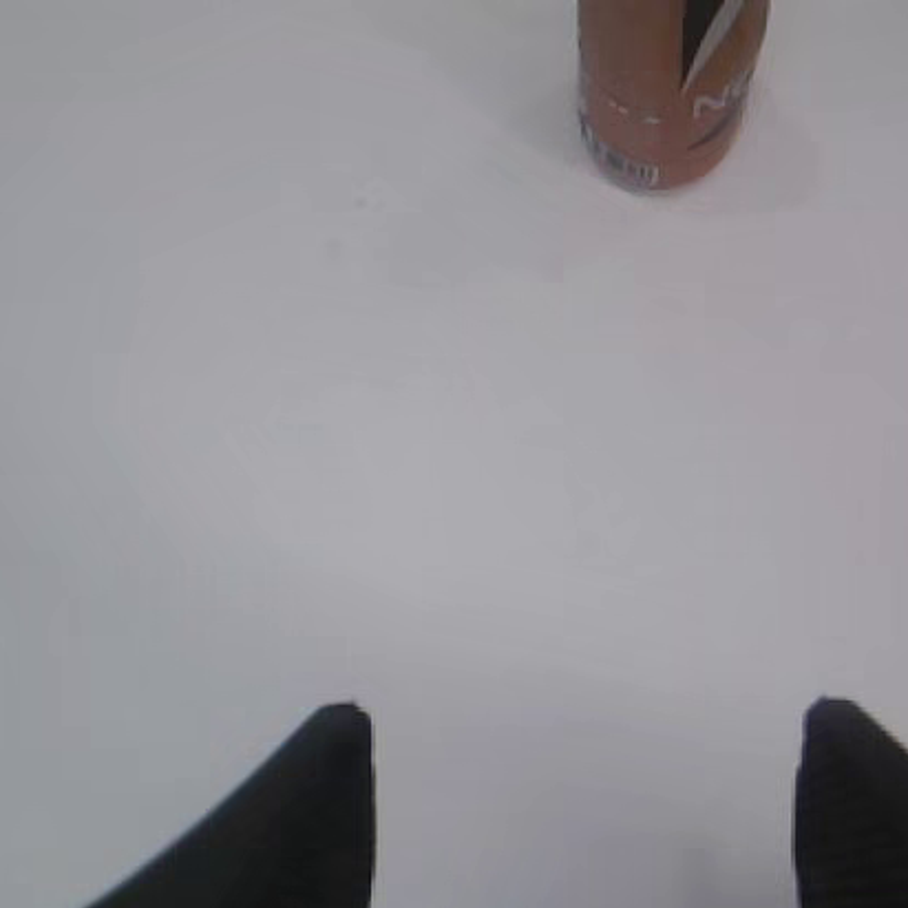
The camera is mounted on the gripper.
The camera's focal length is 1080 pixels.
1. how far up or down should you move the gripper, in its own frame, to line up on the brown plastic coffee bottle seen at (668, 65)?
You'd move 0.075 m up.
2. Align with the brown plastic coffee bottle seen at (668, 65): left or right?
Right, as far as I can tell.
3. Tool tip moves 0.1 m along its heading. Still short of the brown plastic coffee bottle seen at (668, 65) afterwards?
yes
